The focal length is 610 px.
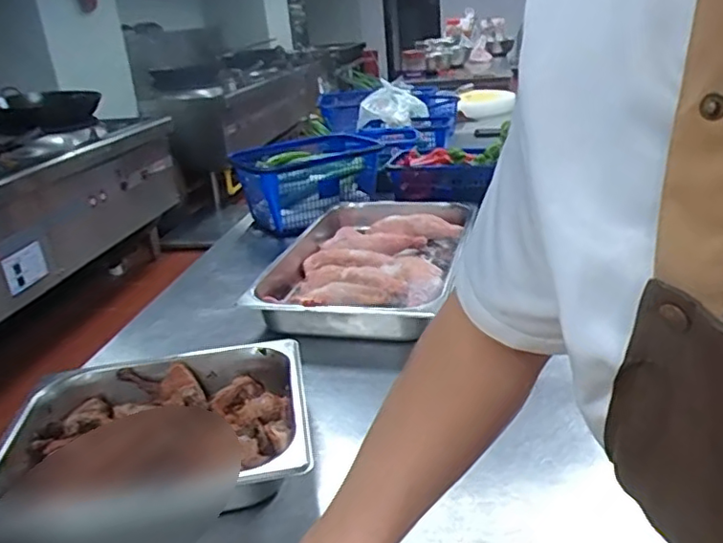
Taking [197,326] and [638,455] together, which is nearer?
[638,455]

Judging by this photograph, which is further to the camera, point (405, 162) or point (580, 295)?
point (405, 162)

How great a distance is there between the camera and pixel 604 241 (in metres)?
0.255

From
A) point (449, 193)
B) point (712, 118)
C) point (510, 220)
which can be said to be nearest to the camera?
point (712, 118)

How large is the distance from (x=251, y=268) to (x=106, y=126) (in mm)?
1622

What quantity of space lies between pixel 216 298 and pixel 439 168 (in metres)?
0.573

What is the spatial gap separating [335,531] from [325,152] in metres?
1.189

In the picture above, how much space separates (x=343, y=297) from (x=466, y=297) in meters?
0.575

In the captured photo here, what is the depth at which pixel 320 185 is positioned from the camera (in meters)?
1.377

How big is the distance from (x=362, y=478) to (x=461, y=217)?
93.0cm

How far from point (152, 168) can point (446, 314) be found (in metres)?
2.621

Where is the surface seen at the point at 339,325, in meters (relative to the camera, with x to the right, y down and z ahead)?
(-0.033, 0.080, 0.912)

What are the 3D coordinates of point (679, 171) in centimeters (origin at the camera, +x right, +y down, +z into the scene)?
(11.9, -3.7, 22.9)

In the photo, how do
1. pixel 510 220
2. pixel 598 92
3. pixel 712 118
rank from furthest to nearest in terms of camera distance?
pixel 510 220 > pixel 598 92 > pixel 712 118

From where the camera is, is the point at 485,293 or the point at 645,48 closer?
the point at 645,48

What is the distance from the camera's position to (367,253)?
1.119 metres

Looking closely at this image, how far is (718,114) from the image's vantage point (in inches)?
8.37

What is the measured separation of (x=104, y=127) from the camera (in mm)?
2488

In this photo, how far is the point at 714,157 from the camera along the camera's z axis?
217 mm

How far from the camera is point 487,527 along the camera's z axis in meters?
0.568

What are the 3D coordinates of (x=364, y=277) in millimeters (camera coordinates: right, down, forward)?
(6, 10, 1029)

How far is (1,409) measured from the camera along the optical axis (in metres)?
2.172

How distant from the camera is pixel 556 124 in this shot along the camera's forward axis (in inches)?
10.02
